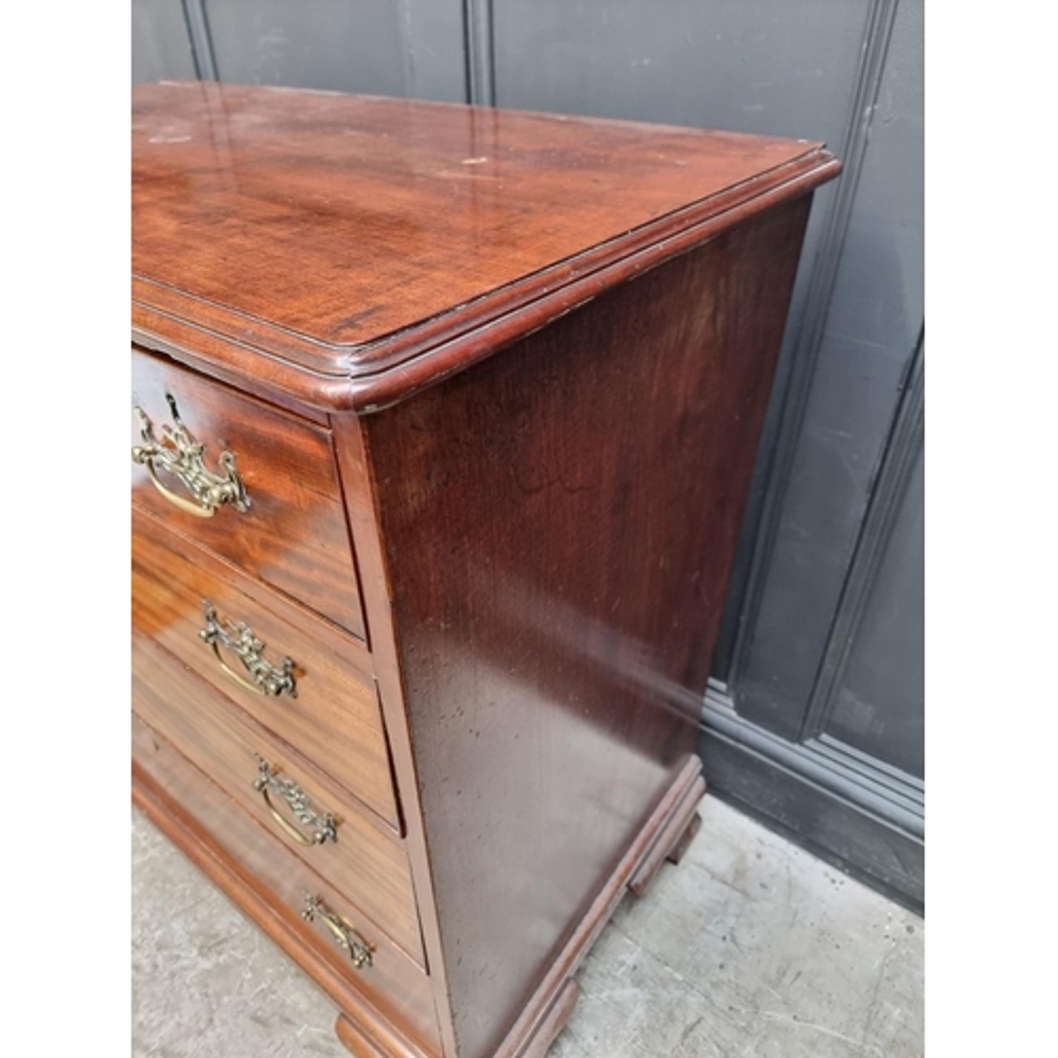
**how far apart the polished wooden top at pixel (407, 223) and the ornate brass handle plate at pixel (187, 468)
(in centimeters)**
25.6 centimeters

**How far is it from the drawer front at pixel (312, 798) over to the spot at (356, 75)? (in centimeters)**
91.0 centimeters

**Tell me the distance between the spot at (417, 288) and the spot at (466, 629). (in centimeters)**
27.6 centimeters

